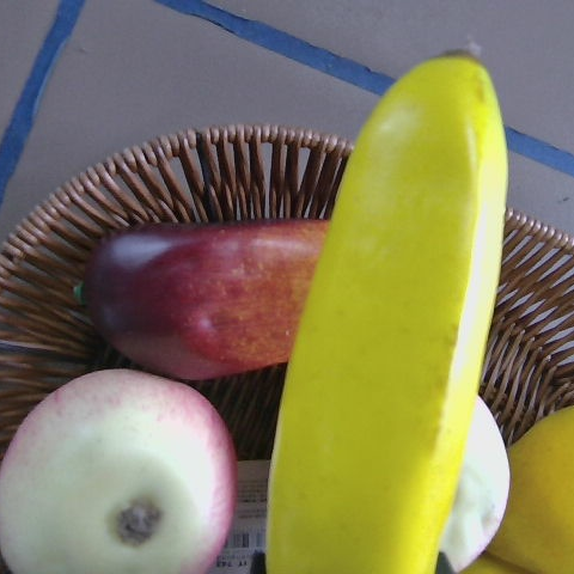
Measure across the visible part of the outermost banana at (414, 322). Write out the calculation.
Actual span: about 4.0 cm
Opposite edges: (307, 301), (487, 337)
Span in pixels = sqrt((487 - 307)^2 + (337 - 301)^2) = 184 px
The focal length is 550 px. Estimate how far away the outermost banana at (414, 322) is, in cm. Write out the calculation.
Depth = focal length * actual span / span in pixels = 550 * 4.0 / 184 = 12.0 cm
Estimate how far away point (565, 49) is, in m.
0.27
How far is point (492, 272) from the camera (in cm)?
11.9
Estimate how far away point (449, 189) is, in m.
0.12
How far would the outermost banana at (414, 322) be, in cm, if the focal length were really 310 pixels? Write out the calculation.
Depth = focal length * actual span / span in pixels = 310 * 4.0 / 184 = 6.7 cm
